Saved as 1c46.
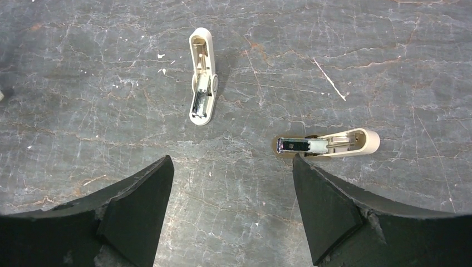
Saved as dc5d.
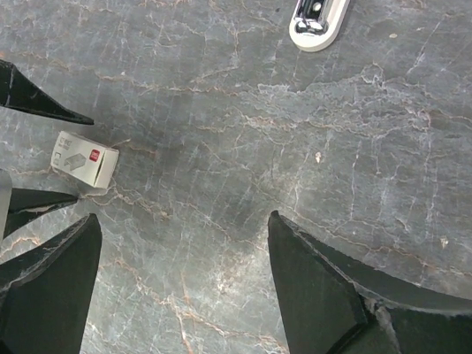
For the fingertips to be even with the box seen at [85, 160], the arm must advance 11.2 cm.
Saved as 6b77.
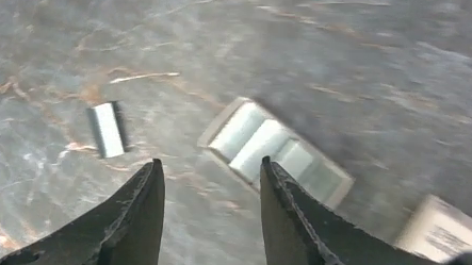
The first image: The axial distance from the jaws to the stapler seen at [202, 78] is 16.3 cm.
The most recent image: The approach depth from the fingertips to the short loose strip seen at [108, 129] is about 5.6 cm.
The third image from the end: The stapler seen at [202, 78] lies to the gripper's left.
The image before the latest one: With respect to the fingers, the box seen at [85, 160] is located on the left.
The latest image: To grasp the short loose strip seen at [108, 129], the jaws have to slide left.
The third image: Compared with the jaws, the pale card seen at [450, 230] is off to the right.
